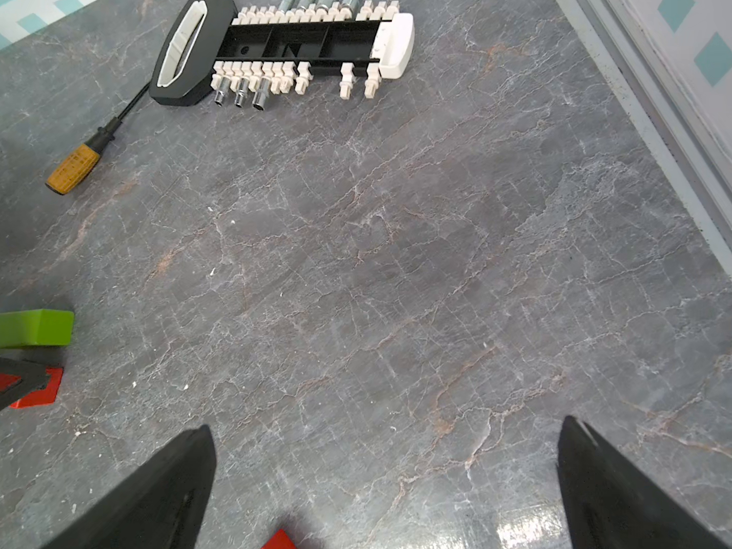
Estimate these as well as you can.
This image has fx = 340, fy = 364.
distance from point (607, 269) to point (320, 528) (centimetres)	28
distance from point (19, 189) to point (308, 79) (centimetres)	36
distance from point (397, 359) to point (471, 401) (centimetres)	6
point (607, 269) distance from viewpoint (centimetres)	25
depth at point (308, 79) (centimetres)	32
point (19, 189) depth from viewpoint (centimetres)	40
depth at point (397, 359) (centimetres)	27
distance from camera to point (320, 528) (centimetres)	26
